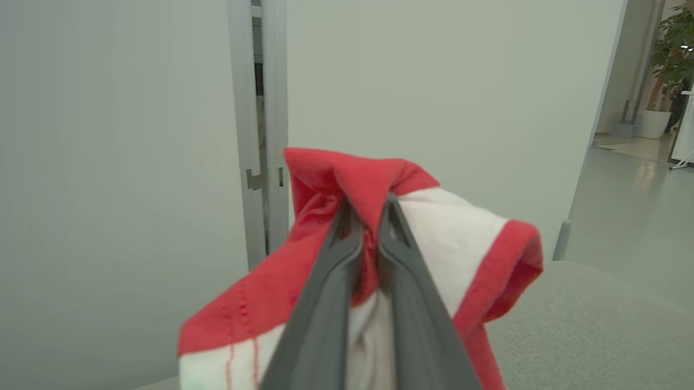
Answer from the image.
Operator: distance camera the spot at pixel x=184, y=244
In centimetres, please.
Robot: 52.0 cm
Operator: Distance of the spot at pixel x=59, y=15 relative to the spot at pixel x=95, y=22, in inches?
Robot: 1.5 in
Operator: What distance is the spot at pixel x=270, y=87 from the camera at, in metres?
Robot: 0.498 m
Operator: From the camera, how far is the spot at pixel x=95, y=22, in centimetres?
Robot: 38.2 cm
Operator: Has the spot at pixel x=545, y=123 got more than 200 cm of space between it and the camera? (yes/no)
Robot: no
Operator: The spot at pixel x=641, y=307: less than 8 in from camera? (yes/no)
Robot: no
